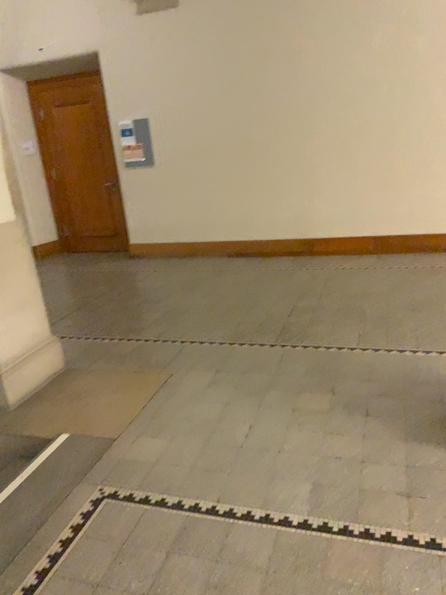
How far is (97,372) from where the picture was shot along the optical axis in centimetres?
360

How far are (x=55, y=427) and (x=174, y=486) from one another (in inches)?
38.3

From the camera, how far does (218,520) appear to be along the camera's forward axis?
2.07 metres

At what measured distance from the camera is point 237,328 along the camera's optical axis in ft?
13.5

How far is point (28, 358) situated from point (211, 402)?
1.31 m

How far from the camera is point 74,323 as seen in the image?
15.1 ft

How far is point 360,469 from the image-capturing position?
230 centimetres

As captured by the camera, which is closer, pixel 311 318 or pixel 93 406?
pixel 93 406

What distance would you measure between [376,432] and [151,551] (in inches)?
50.1

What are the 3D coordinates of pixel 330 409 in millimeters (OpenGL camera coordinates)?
(615, -673, -2809)

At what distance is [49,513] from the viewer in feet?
7.27

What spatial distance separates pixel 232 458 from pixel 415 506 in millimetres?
865

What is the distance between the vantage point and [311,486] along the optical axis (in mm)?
2223

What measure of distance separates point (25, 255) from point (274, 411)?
6.34 feet

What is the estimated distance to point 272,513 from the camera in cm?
208

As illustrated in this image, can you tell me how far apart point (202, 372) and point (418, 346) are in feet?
5.00

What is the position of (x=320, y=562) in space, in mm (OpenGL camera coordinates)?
(367, -1009, -1832)

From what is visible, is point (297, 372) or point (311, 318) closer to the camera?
point (297, 372)

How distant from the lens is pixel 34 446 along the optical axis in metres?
2.80

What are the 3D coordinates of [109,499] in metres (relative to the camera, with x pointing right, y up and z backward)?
(-0.52, -0.96, -2.26)
